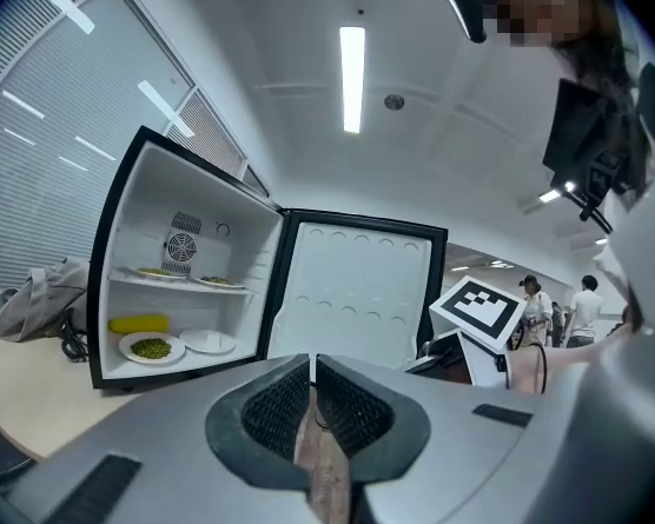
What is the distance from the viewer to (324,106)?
2133 mm

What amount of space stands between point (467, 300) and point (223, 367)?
1.627ft

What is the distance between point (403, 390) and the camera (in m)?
0.06

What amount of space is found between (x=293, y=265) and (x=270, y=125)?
2.88m

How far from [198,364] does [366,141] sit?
3476mm

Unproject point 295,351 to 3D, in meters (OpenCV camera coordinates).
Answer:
(-0.081, 0.233, 0.425)

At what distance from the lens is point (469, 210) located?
2668mm

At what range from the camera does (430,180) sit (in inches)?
109.31

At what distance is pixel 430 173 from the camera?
2.78 m

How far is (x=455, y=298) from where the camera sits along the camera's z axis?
0.14 m

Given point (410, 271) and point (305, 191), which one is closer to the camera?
point (410, 271)

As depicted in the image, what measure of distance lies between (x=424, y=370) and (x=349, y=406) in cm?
7.2

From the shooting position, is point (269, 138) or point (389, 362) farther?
point (269, 138)

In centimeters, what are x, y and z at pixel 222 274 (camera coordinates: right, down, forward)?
(-35.9, 4.4, 54.6)

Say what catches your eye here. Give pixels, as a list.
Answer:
- long ceiling light (352,78)

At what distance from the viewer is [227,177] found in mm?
330

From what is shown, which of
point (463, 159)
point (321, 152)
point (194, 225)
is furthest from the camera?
point (321, 152)

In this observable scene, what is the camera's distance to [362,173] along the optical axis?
293.3 cm
